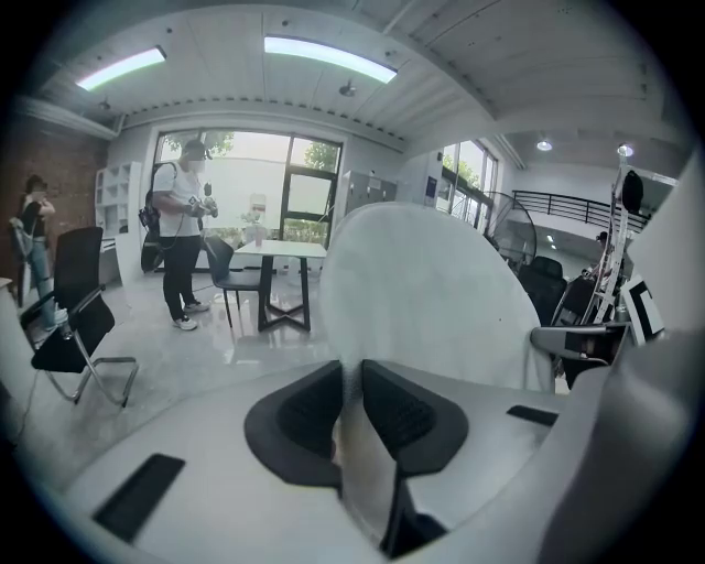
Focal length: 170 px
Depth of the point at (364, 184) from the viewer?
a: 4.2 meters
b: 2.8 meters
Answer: b
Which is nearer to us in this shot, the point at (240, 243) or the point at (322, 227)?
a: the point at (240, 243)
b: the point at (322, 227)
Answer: a
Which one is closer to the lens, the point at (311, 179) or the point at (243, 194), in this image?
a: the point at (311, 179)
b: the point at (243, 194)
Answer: b
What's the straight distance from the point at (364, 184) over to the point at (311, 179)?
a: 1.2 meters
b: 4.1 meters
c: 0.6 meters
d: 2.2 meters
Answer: a
